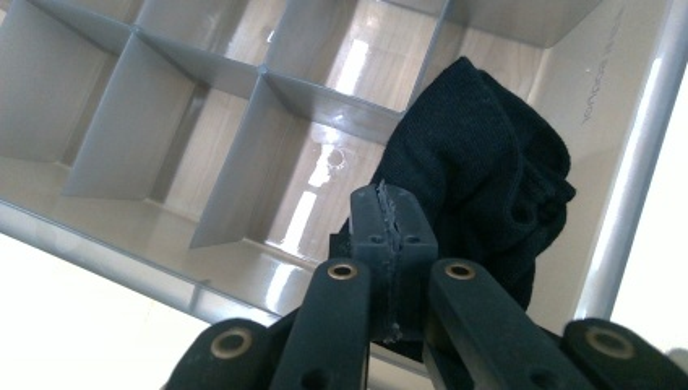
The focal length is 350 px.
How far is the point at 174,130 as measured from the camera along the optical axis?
0.189m

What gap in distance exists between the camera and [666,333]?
15.8 centimetres

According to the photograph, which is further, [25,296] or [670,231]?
[25,296]

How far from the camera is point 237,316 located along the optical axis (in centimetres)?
9.7

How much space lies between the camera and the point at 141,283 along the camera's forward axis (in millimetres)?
101

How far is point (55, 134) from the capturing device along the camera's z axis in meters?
0.187

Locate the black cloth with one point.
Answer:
[487,177]

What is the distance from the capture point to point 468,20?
177 mm

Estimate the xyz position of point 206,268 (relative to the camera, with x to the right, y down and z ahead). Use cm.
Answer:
(-4.5, 2.4, 11.5)

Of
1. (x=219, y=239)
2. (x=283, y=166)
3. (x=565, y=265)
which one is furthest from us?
(x=283, y=166)

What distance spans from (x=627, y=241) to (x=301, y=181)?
133 millimetres

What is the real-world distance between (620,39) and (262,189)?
0.514 ft

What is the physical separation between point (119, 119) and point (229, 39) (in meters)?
0.075

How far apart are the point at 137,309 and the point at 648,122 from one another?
224mm

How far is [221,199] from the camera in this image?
0.142 m

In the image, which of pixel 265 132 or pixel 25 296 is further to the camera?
pixel 25 296

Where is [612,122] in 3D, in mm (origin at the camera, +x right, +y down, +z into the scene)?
(79, -21, 103)

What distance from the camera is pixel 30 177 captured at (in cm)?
15.0
